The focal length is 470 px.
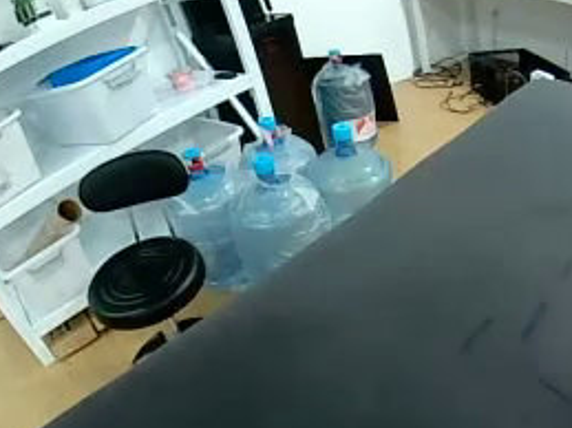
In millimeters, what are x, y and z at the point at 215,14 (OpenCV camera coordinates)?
(-247, -850, 1823)

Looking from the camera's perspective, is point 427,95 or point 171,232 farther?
point 427,95

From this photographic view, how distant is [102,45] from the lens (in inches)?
65.91

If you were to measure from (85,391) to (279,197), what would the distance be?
0.872 m

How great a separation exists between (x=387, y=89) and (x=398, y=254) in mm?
1989

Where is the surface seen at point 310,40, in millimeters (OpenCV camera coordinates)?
(163, -907, 2324)

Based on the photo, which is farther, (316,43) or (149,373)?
(316,43)

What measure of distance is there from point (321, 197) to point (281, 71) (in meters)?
0.811

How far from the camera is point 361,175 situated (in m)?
1.361

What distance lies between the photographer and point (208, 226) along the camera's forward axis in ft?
4.474

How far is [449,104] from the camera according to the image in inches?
98.50

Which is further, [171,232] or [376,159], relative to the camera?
[376,159]

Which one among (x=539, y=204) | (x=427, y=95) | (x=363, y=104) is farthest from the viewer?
(x=427, y=95)

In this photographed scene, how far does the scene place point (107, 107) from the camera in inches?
50.64

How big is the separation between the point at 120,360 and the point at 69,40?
4.009ft

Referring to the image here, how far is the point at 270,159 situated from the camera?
1269mm

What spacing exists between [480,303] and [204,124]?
1.624m

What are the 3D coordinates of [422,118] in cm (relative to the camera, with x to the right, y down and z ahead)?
(74.6, -53.0, 240.0)

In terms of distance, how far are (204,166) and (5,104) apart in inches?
31.37

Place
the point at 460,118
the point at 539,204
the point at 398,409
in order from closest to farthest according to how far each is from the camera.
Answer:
the point at 398,409, the point at 539,204, the point at 460,118

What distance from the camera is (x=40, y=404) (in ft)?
4.207

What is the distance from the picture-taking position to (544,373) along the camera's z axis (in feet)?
0.944

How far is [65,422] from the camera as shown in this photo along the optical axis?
0.312 m
